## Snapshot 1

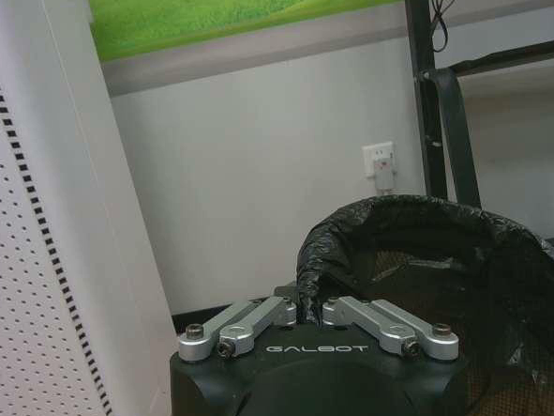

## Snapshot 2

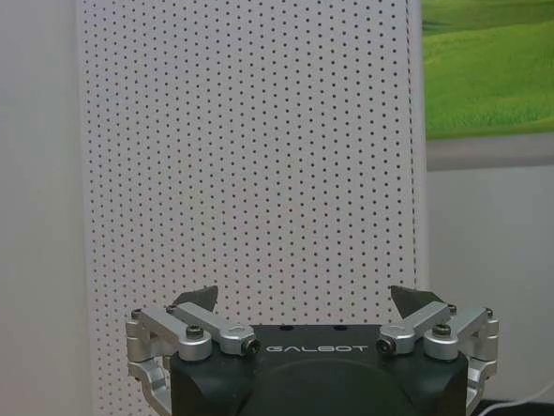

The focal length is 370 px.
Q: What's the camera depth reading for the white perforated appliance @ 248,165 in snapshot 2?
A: 54.4cm.
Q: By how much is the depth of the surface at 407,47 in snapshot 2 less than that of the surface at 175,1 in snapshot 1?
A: 40.3cm.
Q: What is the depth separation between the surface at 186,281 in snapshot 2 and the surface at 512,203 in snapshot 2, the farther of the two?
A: 39.2cm.
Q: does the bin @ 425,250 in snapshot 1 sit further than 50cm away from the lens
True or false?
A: False.
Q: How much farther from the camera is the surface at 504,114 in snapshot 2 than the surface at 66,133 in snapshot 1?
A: 43.3cm.
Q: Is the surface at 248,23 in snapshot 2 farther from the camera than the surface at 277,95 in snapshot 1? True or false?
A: False.
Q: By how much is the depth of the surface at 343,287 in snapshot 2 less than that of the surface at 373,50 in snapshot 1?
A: 41.5cm.
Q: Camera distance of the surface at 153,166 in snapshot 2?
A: 57.2cm.
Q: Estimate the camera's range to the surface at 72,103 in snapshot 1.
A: 55.8cm.
